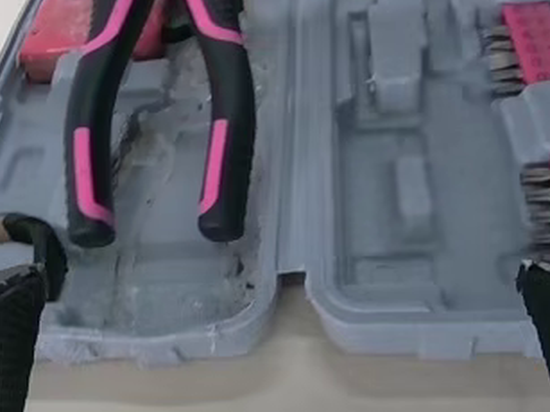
Prompt: Range to pixel 108,278? In centimetres, please. Answer in JSON.
Response: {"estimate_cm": 21}

Prompt: From the camera, how far is pixel 18,274? In centimetres, please. Answer in JSON.
Response: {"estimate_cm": 9}

Prompt: Which is nearest the camera out of pixel 242,167 and pixel 273,81? Answer in JSON.
Response: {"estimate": "pixel 242,167"}

Prompt: how far away is pixel 273,81 from pixel 391,147
In centimetres, please. Answer in JSON.
Response: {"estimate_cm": 6}

Prompt: Where along the depth axis is pixel 273,52, counting from the camera? In centimetres, please. Answer in JSON.
Response: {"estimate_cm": 27}

Prompt: closer one? pixel 95,126 / pixel 391,147
Answer in JSON.
Response: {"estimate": "pixel 95,126"}

Prompt: What is the direct line distance between pixel 18,274 and pixel 108,278? In centimetres, please. Answer in JSON.
Response: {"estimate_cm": 13}

